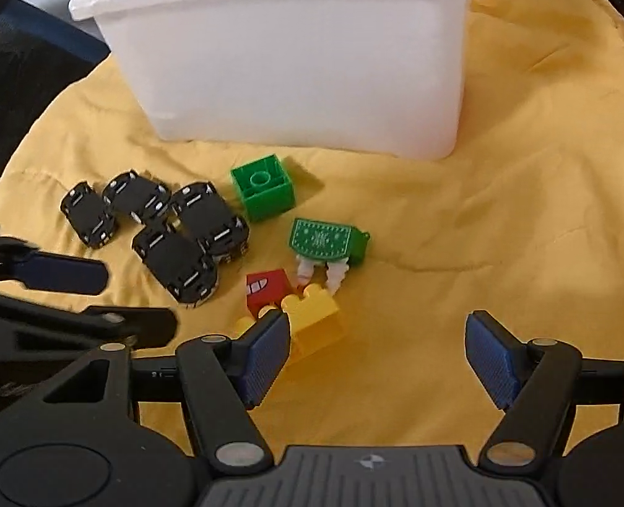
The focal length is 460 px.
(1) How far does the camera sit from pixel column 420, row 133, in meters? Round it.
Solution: about 0.27 m
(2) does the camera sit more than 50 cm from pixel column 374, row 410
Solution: nope
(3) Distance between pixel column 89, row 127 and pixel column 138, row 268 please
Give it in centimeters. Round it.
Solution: about 20 cm
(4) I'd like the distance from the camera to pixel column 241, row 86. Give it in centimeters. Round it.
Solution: about 28 cm
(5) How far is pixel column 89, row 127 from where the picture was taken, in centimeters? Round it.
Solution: about 39 cm
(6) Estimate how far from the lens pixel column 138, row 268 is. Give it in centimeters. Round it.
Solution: about 27 cm
